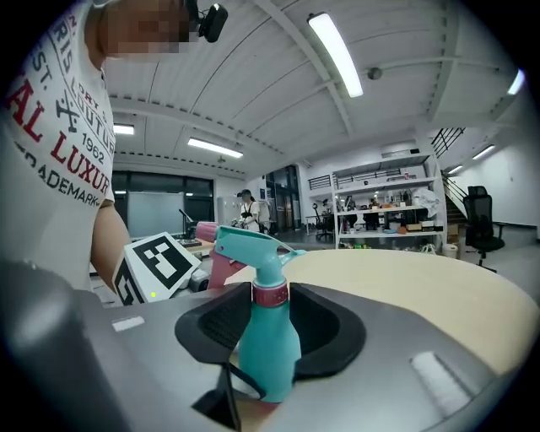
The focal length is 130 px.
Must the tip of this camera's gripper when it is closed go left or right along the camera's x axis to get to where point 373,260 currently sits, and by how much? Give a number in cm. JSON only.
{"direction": "right", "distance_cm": 47.5}

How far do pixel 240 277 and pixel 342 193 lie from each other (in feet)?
8.425

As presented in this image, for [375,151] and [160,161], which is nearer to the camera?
[160,161]

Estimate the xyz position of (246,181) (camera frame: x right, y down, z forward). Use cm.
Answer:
(-91.4, -145.9, 474.2)

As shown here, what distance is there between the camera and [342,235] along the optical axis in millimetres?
2220

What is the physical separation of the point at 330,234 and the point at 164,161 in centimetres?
568.4

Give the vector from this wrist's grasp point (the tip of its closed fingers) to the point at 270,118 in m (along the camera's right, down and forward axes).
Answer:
(0.005, -1.976, 1.940)

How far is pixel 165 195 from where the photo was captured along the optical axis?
3087mm

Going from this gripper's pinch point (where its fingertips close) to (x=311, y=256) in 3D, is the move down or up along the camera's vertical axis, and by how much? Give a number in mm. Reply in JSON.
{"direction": "down", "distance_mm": 149}

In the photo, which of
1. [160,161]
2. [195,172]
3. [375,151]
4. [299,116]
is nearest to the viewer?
[299,116]

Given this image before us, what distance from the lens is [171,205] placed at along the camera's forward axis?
126.52 inches

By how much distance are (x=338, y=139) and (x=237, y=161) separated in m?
2.866

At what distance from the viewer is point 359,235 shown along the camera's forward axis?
197.4 cm

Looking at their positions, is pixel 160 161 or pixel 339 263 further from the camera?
pixel 160 161

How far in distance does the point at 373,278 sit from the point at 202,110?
2.805m

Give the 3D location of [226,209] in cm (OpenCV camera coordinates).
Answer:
(-132.3, -30.2, 370.9)

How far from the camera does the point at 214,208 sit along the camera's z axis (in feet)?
13.360

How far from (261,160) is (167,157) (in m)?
2.744

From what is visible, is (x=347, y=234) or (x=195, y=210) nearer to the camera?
(x=347, y=234)

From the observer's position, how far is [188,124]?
5.404ft

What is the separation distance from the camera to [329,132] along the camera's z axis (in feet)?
8.056

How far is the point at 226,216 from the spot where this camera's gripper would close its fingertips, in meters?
3.824

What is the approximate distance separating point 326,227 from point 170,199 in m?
4.914

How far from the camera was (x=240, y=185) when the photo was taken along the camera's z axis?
4675 millimetres

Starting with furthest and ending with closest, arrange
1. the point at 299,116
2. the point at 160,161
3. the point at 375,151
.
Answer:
the point at 375,151 → the point at 160,161 → the point at 299,116

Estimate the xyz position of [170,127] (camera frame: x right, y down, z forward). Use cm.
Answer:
(-191.8, -177.2, 175.8)

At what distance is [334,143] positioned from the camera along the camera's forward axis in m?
2.560
